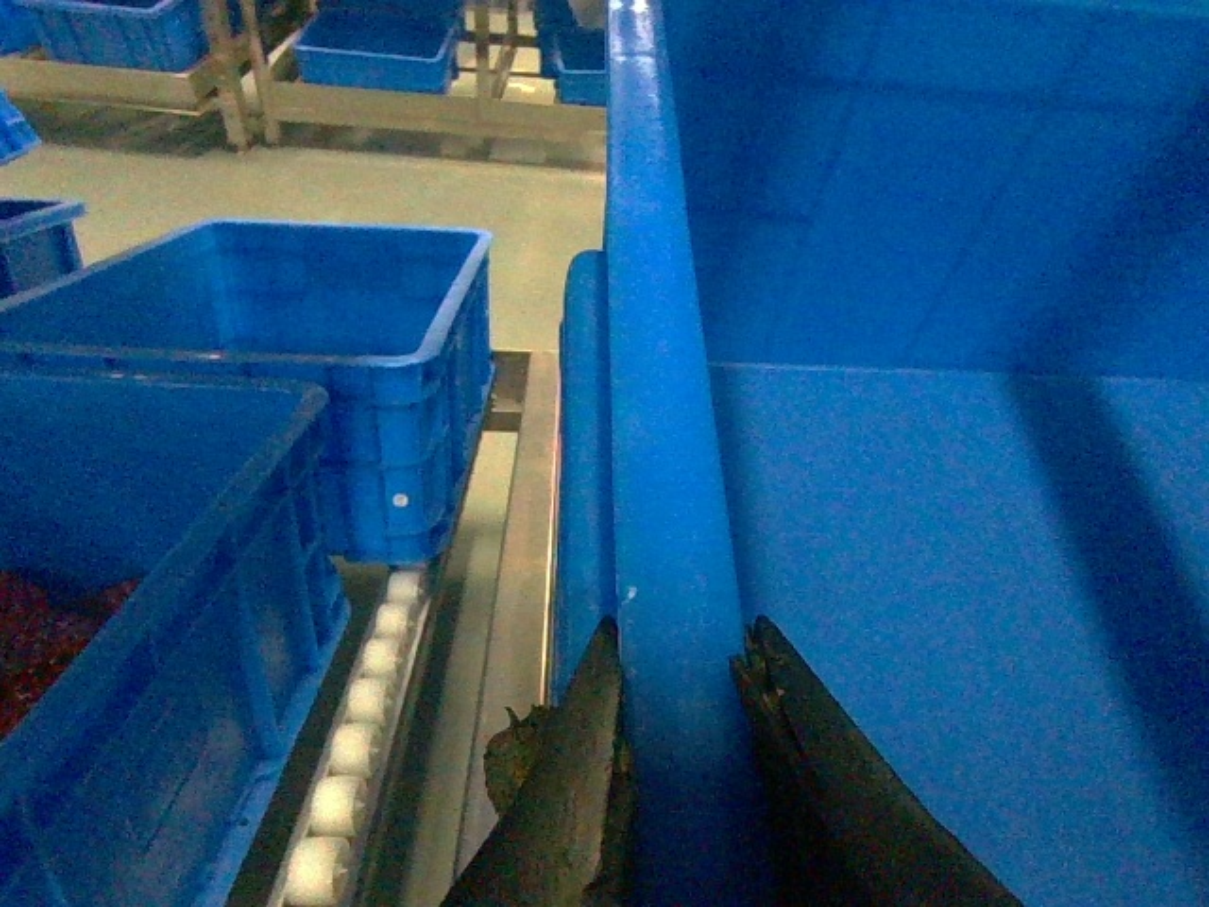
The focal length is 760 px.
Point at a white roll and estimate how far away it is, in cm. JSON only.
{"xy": [316, 877], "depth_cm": 35.8}
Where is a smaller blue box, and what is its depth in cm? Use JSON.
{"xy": [40, 250], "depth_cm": 76.4}
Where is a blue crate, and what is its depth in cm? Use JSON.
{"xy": [140, 773], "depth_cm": 27.2}
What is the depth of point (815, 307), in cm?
30.5
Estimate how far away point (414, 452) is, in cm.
50.8
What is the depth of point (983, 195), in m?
0.260
